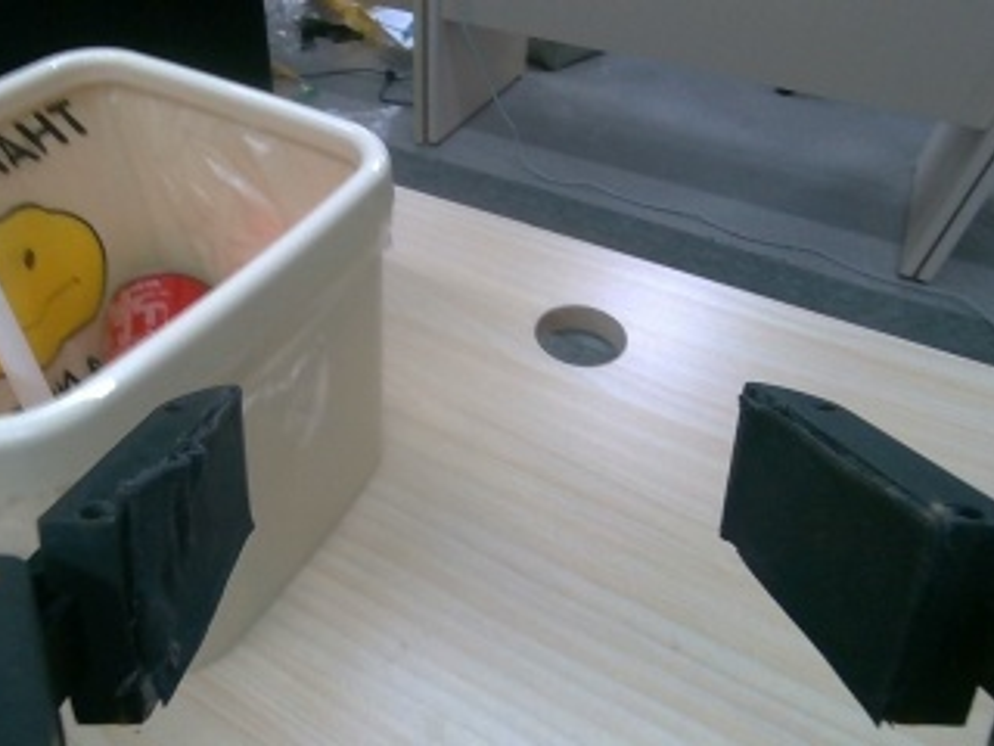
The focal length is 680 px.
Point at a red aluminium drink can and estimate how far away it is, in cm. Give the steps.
Position in the image: (147, 303)
Opposite edges: (106, 330), (186, 276)
Apparent size = √((186 − 106)² + (330 − 276)²) = 97 px
True size ≈ 4.4 cm
Depth = focal length × true size / apparent size = 680 × 4.4 / 97 = 30.8 cm
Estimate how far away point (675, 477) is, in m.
0.306
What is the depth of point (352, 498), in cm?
29.4
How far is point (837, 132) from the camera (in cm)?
185.2
